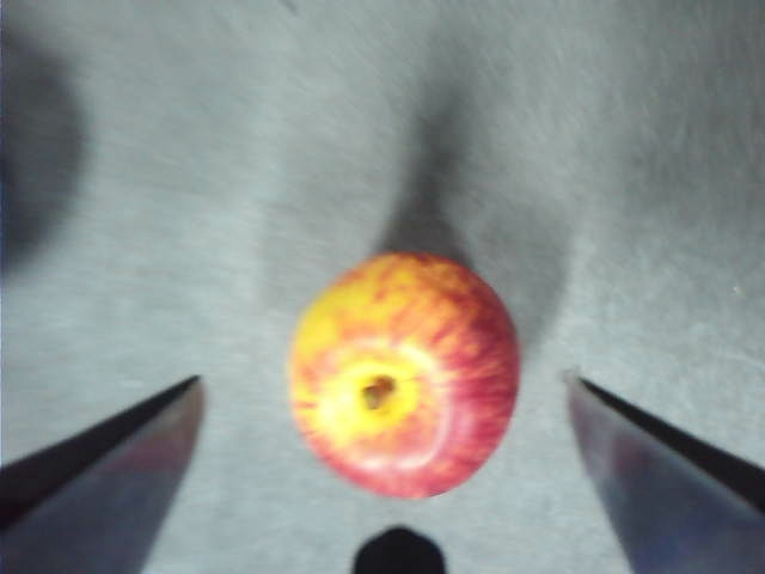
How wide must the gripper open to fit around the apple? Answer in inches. ~2.7 inches
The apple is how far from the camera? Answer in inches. ~5.7 inches
